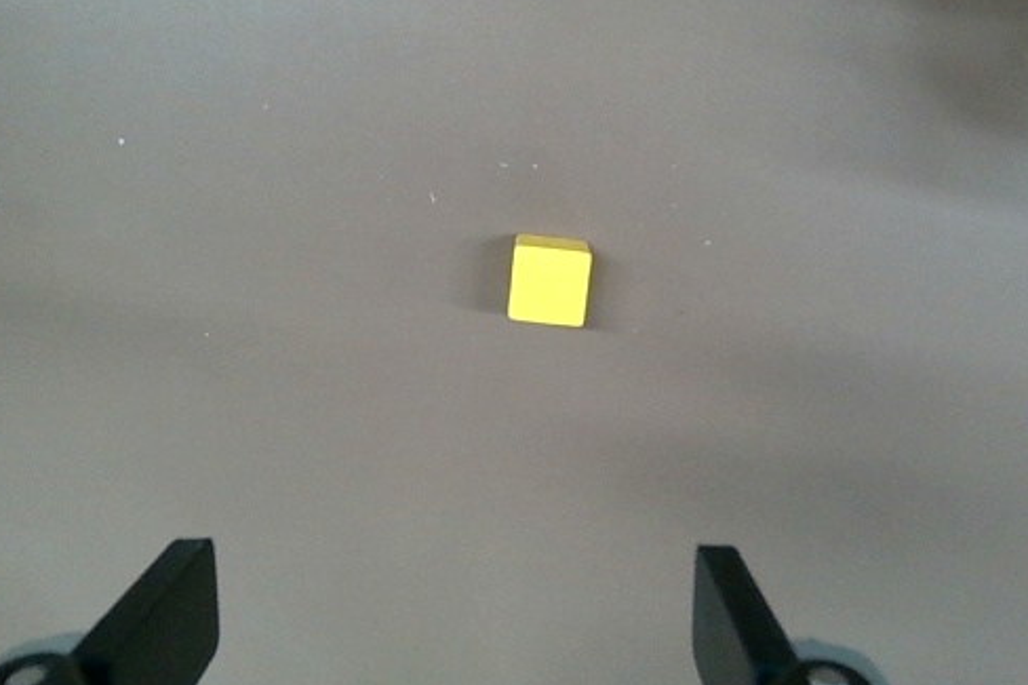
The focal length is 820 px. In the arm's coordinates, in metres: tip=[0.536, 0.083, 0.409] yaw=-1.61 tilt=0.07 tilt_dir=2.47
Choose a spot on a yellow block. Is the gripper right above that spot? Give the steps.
Yellow block: at (550, 266)
Going straight down, the gripper lands at: (517, 265)
Gap right in the image ~ 0.021 m
Gap up in the image ~ -0.001 m
Image right, in the arm's axes = (cos(yaw), sin(yaw)) = (cos(-1.61), sin(-1.61)) = (-0.039, -0.999)
Image up, in the arm's axes = (-sin(yaw), cos(yaw)) = (0.999, -0.039)
Move = gap right * image right + gap up * image up = 0.021 * (-0.039, -0.999) + (-0.001) * (0.999, -0.039) = (-0.002, -0.021) m
Goal = tip + move = (0.536, 0.083) + (-0.002, -0.021) = (0.534, 0.062) m
Distance to move = sqrt((-0.002)**2 + (-0.021)**2) = 0.021 m
Lined up (within 0.02 m)? 0.021 >= 0.02, so no
